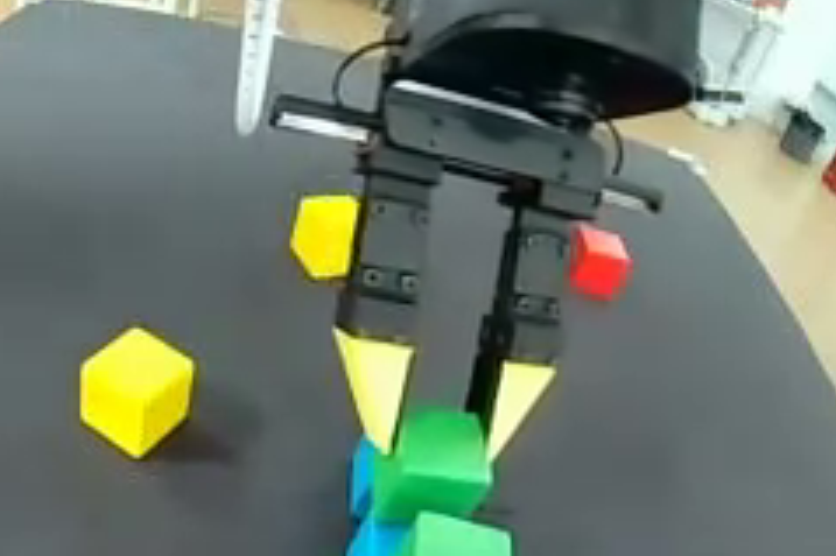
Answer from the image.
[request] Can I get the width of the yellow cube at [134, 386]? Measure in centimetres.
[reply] 4 cm
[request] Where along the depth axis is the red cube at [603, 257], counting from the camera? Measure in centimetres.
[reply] 42 cm
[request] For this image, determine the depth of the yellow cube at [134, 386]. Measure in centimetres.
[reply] 25 cm
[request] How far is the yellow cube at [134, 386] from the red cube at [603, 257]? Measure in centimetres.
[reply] 29 cm
